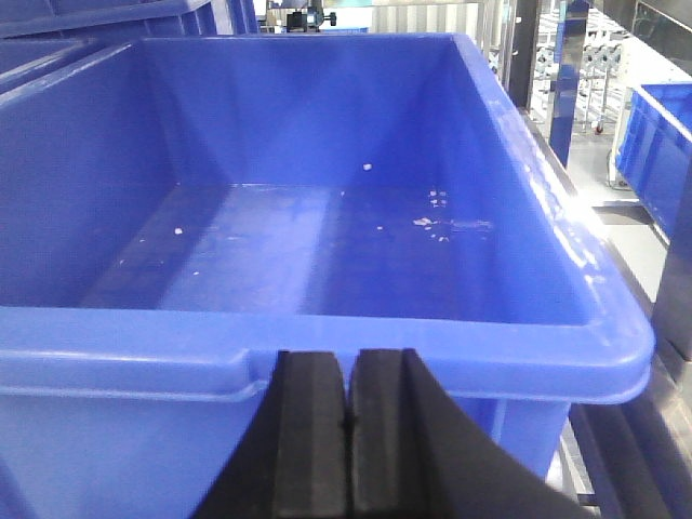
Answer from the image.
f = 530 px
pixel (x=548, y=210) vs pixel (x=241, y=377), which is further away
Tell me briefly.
Pixel (x=548, y=210) is farther.
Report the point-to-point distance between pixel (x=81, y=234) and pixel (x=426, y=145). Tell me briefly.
It's about 13.6 inches.
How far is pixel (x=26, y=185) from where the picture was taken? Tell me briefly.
It's 14.8 inches away.
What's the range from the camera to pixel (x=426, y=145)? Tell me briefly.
Maybe 22.8 inches.
